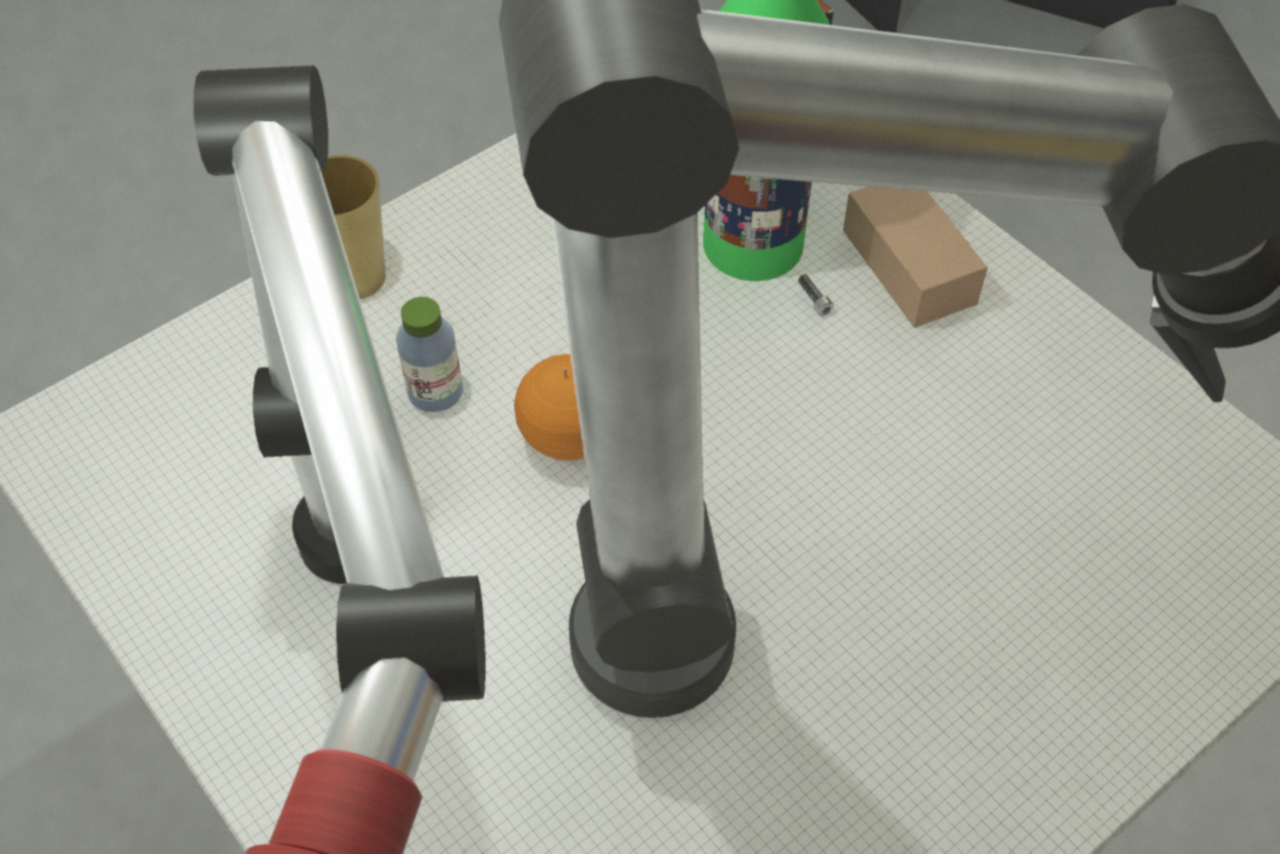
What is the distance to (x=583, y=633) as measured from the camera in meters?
1.03

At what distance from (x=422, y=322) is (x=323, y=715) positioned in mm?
297

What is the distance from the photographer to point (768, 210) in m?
1.20

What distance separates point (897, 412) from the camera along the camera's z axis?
3.878ft

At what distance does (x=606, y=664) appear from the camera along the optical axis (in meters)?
1.01

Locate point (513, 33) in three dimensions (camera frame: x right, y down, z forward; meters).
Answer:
(-0.054, -0.167, 0.626)

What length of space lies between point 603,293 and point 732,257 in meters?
0.56

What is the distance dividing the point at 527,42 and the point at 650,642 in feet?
1.50

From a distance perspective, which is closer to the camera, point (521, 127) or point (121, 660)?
point (521, 127)

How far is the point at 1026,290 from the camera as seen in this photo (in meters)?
1.26

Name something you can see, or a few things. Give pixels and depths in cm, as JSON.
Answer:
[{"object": "bottle", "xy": [428, 356], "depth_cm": 112.8}, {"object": "bolt", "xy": [816, 296], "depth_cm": 123.8}]

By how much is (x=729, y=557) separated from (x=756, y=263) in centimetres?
27.7

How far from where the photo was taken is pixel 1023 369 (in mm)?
1207

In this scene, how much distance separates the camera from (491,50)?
2390mm

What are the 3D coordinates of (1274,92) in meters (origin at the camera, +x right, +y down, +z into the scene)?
(0.998, -0.526, 2.326)

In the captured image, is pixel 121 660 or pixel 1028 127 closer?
pixel 1028 127

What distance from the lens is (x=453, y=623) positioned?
70.2 centimetres

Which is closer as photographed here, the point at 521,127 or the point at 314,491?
the point at 521,127
